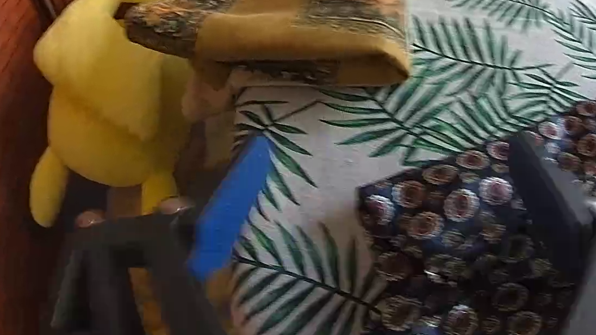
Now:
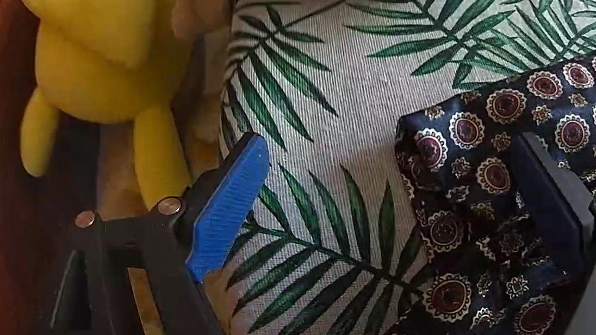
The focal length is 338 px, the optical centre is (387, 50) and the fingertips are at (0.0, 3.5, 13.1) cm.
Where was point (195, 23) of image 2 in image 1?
[201, 111]
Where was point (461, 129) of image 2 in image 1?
[406, 193]
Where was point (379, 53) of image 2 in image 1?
[346, 141]
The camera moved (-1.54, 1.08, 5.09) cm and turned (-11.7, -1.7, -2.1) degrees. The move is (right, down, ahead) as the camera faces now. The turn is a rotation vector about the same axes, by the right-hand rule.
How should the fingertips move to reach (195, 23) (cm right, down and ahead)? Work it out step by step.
Match in image 1: (201, 111)
Lens distortion: too large to triangulate
Depth ~ 18.8 cm
Right of the camera ~ -12.1 cm
Down from the camera ~ -1.7 cm
Offset = (right, down, depth) - fingertips = (-12.1, -1.7, 18.8) - (0.0, 3.5, 13.1) = (-12.1, -5.2, 5.7) cm
Between the fingers? no
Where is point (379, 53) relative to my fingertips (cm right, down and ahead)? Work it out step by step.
Match in image 1: (346, 141)
Lens distortion: small
Without the rotation = (346, 141) rotated by (11.7, 1.7, 2.1) degrees = (355, 68)
Shift in x = 355 - 379 = -24 px
Pixels from centre = 355 - 387 = -32 px
Depth = (focal length * move right - pixels from centre * move ahead) / shift = (338 * (-1.54) - (-32) * 5.09) / (-24) = (-520.52 - (-162.88)) / (-24) = -357.64 / (-24) = 14.9 cm
Right of the camera = (x - centre x) * depth / focal length = (379 - 387) * 14.9 / 338 = -0.4 cm
Down from the camera = (y - centre y) * depth / focal length = (53 - 50) * 14.9 / 338 = 0.1 cm
Offset = (right, down, depth) - fingertips = (-0.4, 0.1, 14.9) - (0.0, 3.5, 13.1) = (-0.4, -3.4, 1.8) cm
Between the fingers? no
